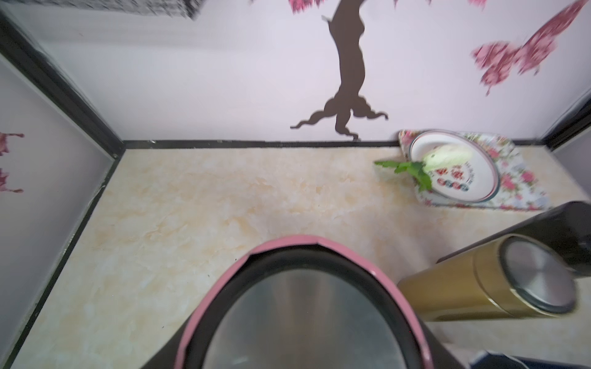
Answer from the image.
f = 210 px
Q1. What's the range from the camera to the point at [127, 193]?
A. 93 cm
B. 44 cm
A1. B.

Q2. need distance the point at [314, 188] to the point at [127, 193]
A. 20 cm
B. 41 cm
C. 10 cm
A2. B.

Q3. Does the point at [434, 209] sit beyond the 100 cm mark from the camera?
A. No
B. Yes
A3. A.

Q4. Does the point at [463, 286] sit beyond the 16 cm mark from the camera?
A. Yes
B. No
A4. A.

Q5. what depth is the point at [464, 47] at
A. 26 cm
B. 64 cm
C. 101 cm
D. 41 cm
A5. D.

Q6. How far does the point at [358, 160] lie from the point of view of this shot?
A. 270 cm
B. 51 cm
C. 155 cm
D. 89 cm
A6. B.

